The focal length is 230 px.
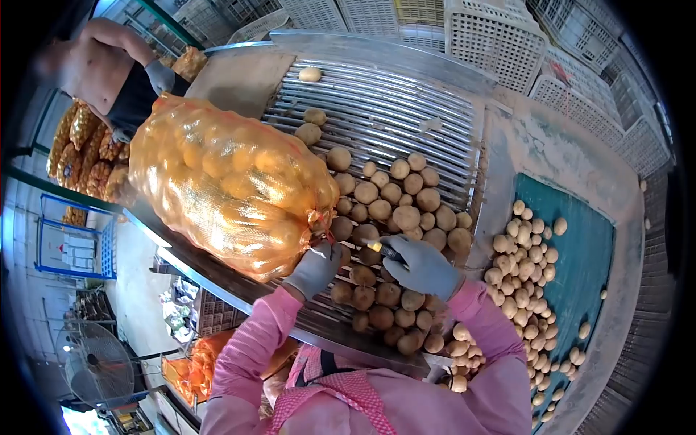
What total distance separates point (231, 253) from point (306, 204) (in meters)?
0.148

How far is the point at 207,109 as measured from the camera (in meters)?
0.403

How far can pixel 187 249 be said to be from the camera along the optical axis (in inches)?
21.92

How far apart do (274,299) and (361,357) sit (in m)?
0.218

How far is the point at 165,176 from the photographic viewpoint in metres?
0.333

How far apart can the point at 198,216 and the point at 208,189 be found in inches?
1.98

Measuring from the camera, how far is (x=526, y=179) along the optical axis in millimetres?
595

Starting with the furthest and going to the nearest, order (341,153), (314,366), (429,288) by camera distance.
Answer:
(341,153) → (314,366) → (429,288)

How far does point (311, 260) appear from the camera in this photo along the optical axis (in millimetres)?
389

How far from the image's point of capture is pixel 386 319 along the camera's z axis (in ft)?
1.484

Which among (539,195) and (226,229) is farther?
(539,195)

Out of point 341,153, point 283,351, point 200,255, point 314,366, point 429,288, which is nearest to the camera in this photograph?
point 429,288

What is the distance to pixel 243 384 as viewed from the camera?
0.248 meters

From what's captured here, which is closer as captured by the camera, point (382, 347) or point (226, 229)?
point (226, 229)

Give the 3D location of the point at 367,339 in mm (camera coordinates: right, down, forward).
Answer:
(65, 275, 473)

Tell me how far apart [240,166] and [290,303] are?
0.760 ft

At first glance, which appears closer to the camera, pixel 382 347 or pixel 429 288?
pixel 429 288

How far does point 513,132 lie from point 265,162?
79.1 cm

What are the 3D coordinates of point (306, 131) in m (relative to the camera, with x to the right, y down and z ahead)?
(-0.085, -0.231, 0.529)

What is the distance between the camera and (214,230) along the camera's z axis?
32.3cm

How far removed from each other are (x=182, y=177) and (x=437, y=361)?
2.227ft

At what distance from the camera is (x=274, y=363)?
3.277 ft

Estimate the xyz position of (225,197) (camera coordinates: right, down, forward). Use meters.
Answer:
(-0.178, -0.039, 0.315)
